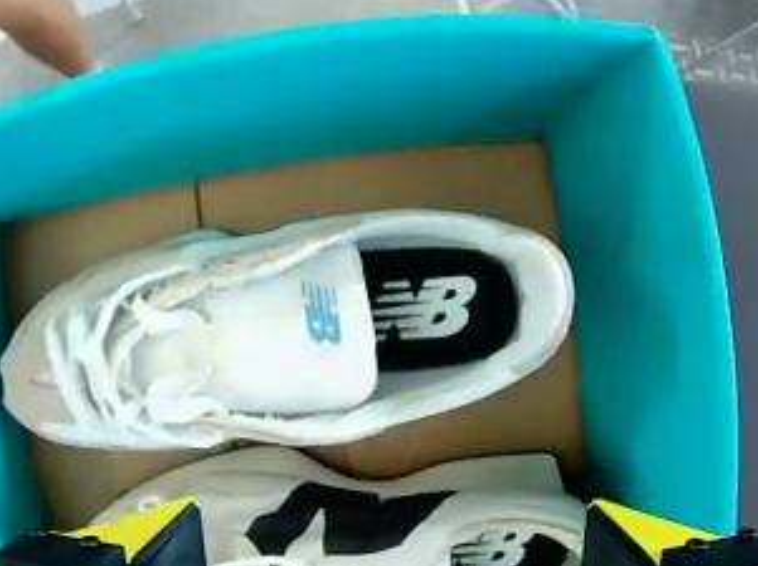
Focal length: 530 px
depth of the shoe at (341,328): 0.196 metres
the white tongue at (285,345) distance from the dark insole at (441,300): 0.089 metres
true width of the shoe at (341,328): 0.082 metres
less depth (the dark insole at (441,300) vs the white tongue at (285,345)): the white tongue
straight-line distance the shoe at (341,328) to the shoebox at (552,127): 0.179 metres
